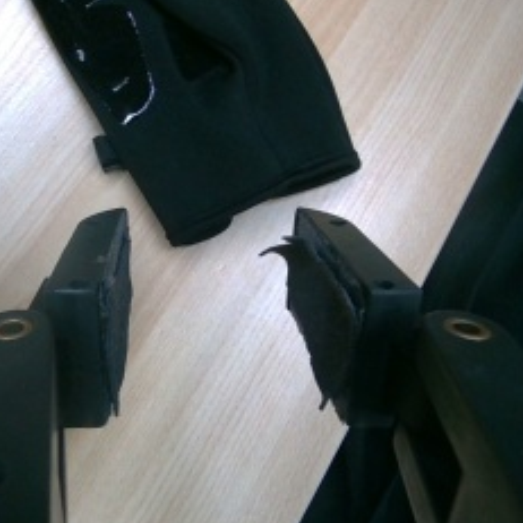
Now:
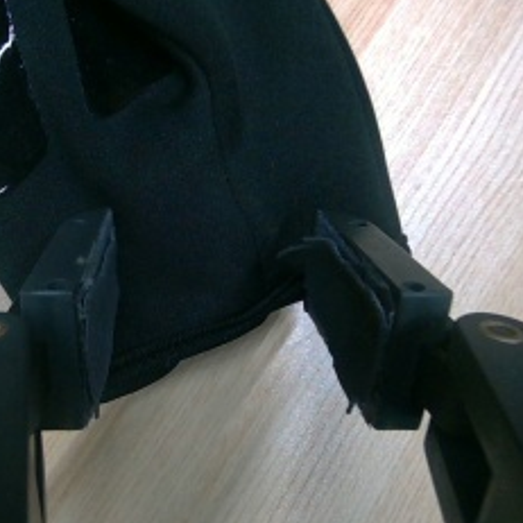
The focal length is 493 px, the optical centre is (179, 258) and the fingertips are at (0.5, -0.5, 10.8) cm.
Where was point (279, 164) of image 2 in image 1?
[288, 112]
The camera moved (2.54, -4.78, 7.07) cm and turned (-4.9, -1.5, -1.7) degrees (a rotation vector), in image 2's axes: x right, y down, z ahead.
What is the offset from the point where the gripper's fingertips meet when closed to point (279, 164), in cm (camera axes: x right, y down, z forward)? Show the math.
Same point in image 1: (288, 112)
Lens distortion: small
Without the rotation = (288, 112) rotated by (4.9, 1.5, 1.7) degrees = (310, 67)
Shift in y = 67 − 164 = -97 px
Pixels from centre = 67 − 258 = -191 px
Depth = (focal length × move down − pixels from centre × move ahead) ÷ shift = (493 × (-4.78) − (-191) × 7.07) ÷ (-97) = (-2356.54 − (-1350.37)) ÷ (-97) = -1006.17 ÷ (-97) = 10.4 cm
Right of the camera = (x − centre x) × depth ÷ focal length = (279 − 179) × 10.4 ÷ 493 = 2.1 cm
Down from the camera = (y − centre y) × depth ÷ focal length = (164 − 258) × 10.4 ÷ 493 = -2.0 cm
Offset = (right, down, depth) − fingertips = (2.1, -2.0, 10.4) − (0.5, -0.5, 10.8) = (1.6, -1.5, -0.4) cm
If I closed now, would that point be between the fingertips? maybe
